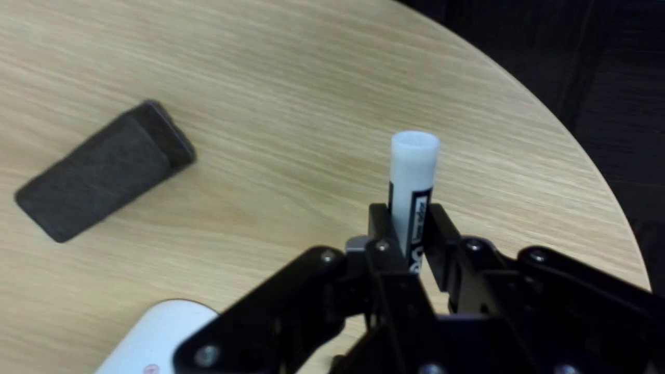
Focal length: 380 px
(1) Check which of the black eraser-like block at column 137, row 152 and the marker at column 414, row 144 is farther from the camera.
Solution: Of the pair the black eraser-like block at column 137, row 152 and the marker at column 414, row 144, the one farther out is the black eraser-like block.
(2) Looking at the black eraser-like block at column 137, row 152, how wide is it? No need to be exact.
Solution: Measured across, the black eraser-like block at column 137, row 152 comes to 5 centimeters.
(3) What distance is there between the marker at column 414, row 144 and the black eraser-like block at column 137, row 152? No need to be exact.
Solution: From the marker at column 414, row 144 to the black eraser-like block at column 137, row 152 it is 19 centimeters.
